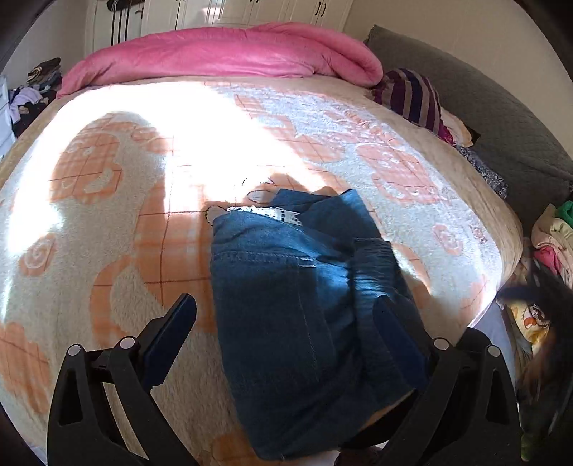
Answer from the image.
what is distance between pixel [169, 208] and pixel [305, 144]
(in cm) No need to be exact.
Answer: Approximately 25 centimetres
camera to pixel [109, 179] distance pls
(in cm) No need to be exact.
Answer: Approximately 21 centimetres
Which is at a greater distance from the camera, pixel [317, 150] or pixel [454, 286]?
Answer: Pixel [317, 150]
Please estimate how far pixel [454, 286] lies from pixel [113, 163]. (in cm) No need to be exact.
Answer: Approximately 51 centimetres
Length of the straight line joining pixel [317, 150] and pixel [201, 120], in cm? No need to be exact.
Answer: Approximately 22 centimetres
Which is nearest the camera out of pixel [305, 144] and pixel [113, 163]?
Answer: Pixel [113, 163]
